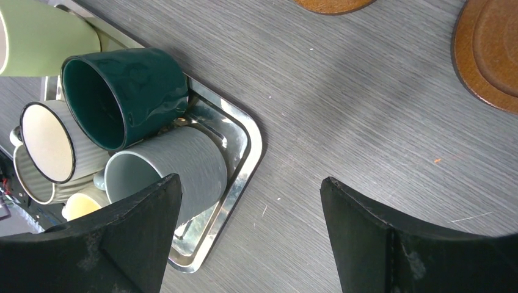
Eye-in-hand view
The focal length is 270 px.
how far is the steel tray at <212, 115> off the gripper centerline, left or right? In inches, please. Left 1.7 in
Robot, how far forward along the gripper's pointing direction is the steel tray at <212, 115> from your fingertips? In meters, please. 0.132 m
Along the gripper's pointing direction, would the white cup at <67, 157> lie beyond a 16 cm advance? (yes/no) No
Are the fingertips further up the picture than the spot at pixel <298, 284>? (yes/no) Yes
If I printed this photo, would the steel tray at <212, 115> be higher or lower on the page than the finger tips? Higher
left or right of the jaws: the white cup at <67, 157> Left
